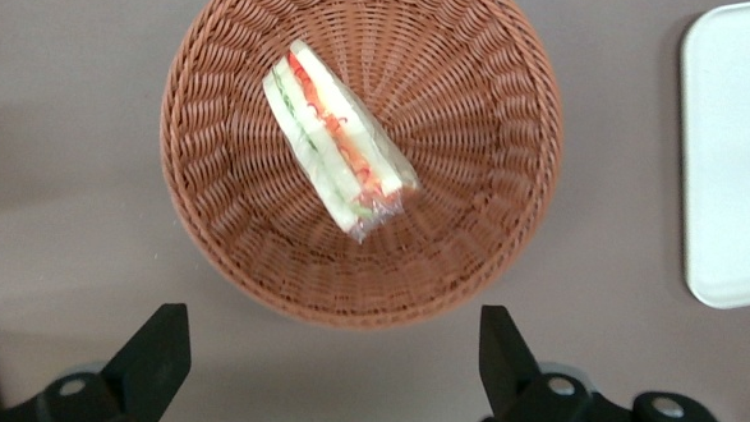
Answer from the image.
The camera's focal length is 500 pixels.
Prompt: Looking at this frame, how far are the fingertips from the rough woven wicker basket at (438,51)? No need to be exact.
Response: 10 in

